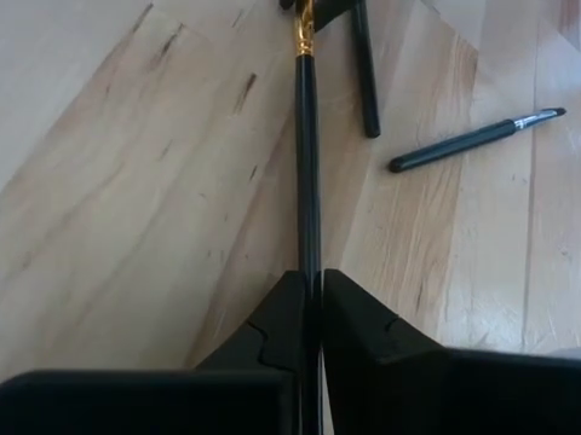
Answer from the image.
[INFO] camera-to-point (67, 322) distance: 8 cm.
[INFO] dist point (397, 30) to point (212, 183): 10 cm.
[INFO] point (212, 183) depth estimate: 10 cm.
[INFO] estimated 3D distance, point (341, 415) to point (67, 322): 6 cm.
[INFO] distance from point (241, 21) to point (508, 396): 11 cm.
